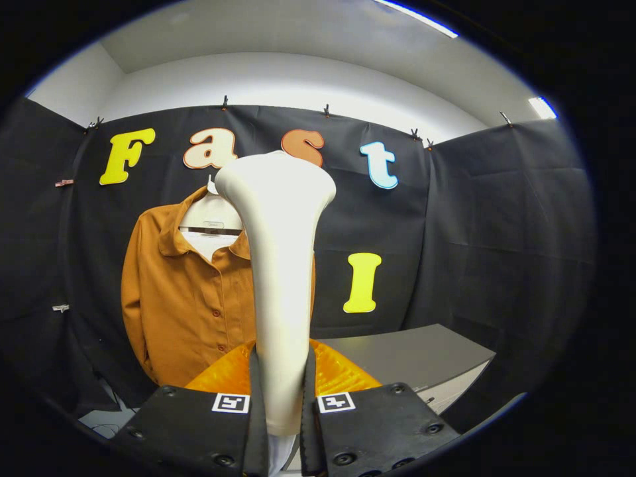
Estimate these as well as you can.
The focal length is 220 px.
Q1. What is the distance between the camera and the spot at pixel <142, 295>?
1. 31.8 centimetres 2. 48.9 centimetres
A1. 1

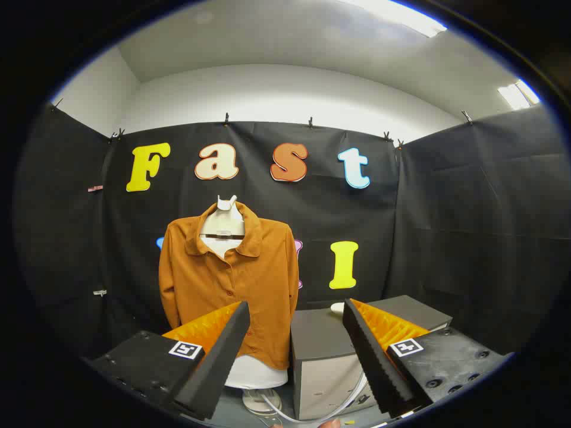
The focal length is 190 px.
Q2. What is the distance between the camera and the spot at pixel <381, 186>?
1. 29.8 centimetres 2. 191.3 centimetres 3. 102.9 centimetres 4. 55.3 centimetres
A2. 3

